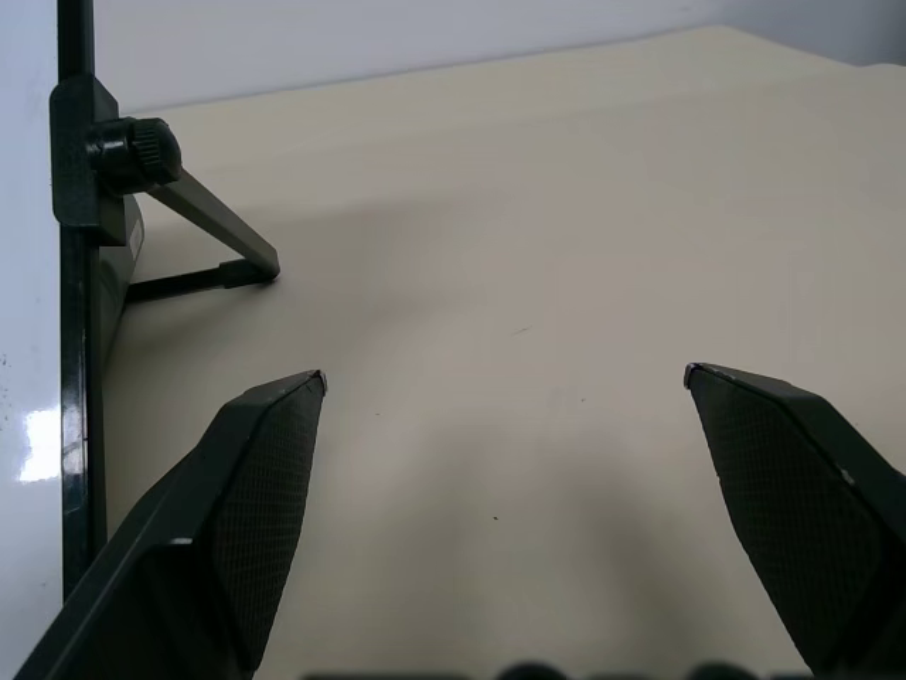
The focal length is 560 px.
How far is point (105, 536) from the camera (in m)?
0.099
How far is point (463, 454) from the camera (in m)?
0.149
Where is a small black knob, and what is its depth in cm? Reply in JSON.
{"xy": [133, 155], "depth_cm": 11.1}
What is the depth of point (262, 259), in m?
0.205
